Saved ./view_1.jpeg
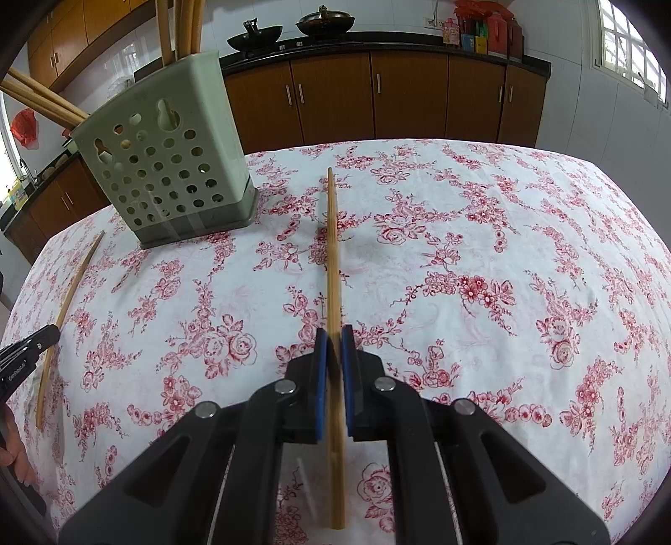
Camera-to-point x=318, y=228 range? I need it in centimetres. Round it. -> 19 centimeters
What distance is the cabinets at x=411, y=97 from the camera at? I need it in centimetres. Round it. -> 106 centimeters
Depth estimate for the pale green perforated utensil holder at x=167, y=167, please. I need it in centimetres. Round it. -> 15 centimeters
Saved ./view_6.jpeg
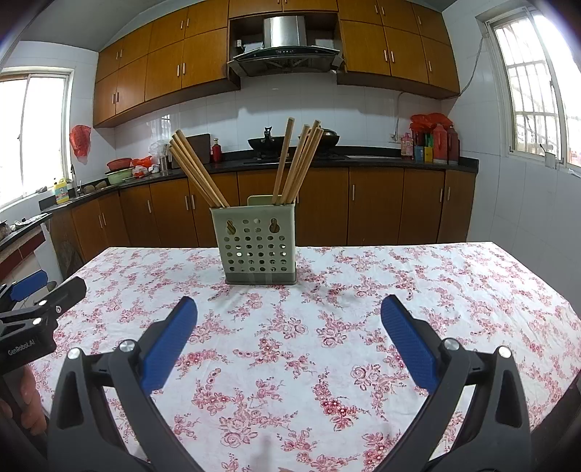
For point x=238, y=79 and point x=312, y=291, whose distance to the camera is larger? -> Point x=238, y=79
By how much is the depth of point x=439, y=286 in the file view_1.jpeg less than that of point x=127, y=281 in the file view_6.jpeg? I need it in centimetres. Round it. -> 24 centimeters
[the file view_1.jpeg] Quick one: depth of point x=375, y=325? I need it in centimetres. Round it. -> 14 centimeters
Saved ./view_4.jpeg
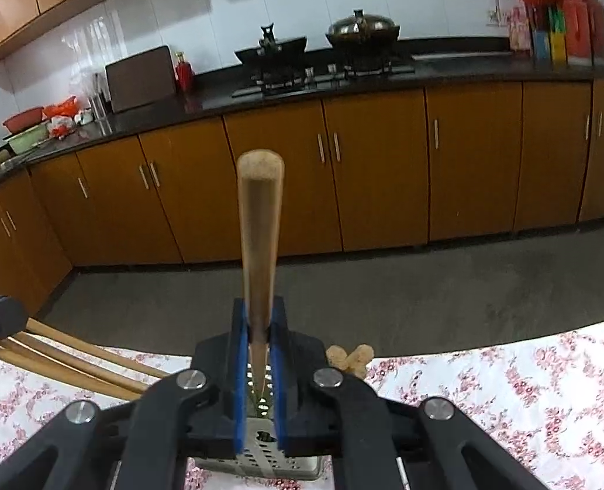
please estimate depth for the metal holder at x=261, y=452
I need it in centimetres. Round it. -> 26 centimeters
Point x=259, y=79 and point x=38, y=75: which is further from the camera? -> Point x=38, y=75
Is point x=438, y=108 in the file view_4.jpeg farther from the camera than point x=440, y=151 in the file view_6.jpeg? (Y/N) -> N
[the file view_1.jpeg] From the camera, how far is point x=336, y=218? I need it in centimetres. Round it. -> 19 centimeters
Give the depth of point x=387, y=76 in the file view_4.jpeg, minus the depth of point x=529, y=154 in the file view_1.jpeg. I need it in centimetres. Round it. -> 93 centimeters
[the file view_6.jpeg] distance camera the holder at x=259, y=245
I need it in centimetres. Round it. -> 36 centimeters
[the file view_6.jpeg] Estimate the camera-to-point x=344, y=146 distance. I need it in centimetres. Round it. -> 188 centimeters
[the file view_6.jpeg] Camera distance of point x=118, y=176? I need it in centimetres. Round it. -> 171 centimeters
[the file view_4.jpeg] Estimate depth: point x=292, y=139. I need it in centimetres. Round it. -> 130 centimeters
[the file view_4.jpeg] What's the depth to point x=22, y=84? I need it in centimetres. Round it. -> 174 centimeters
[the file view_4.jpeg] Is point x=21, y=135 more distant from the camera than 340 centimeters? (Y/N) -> N
